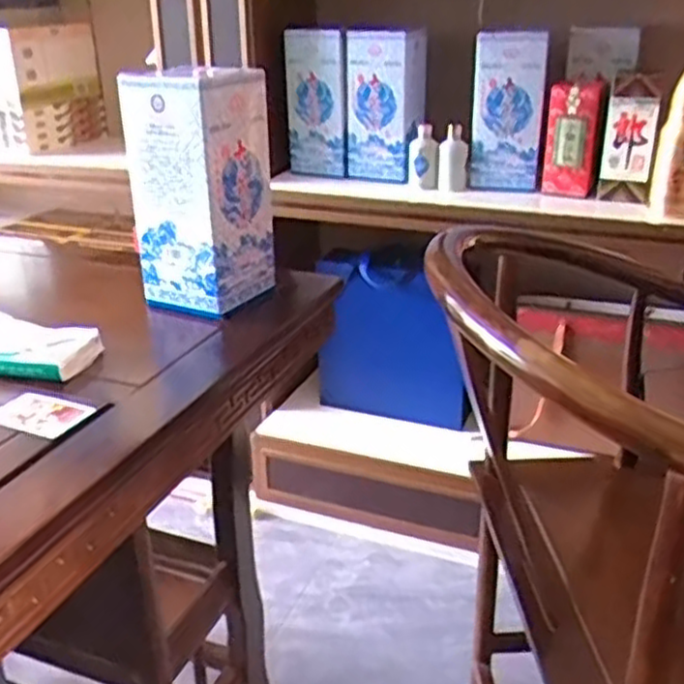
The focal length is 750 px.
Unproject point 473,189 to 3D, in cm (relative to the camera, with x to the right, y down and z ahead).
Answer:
(26.3, -30.6, 150.9)

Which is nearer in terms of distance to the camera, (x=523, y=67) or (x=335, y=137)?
(x=523, y=67)

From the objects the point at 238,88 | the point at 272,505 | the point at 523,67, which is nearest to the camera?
the point at 238,88

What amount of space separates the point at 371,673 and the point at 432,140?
101.1 centimetres

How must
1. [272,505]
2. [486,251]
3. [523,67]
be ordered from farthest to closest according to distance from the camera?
[272,505] > [523,67] > [486,251]

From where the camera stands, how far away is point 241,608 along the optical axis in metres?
1.14

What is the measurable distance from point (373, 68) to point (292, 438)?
823 millimetres

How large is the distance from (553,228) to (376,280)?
396 mm

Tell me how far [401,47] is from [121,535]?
3.651 ft

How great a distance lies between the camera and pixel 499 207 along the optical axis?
4.692ft

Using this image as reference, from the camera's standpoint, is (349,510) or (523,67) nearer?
(523,67)

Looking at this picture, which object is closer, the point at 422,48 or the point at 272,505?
the point at 422,48

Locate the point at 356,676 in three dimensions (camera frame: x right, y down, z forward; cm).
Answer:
(2.6, 60.6, 136.3)

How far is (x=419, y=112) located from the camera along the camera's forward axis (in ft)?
5.07

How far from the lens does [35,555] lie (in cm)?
58.7

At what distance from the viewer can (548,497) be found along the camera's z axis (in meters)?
1.11

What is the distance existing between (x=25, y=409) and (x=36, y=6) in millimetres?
1477

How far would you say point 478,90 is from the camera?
1458 millimetres

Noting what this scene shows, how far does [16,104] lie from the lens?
1740 mm

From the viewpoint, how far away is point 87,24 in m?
1.93

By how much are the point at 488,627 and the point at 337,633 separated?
0.33 metres

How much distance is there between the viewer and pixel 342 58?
1490mm

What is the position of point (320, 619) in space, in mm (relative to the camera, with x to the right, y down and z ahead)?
(-41, 535, 1453)
